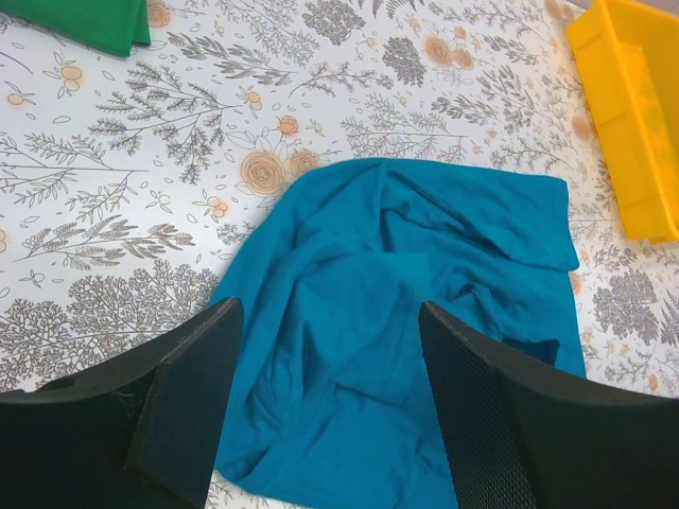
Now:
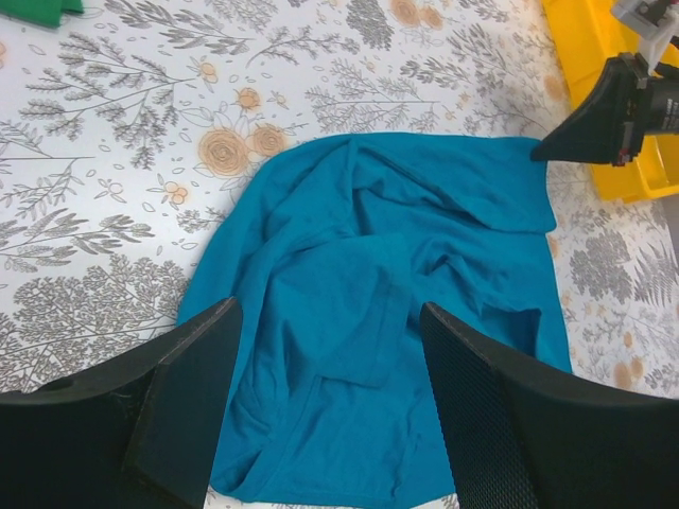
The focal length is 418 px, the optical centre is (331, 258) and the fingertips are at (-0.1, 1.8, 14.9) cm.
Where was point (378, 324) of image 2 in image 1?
[396, 339]
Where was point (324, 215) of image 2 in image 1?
[351, 230]
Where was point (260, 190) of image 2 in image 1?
[293, 201]
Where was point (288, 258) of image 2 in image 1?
[314, 265]
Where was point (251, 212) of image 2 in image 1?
[283, 222]
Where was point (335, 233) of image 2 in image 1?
[361, 247]
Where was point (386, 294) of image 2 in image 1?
[406, 310]
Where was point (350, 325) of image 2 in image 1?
[368, 335]
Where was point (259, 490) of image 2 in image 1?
[265, 484]
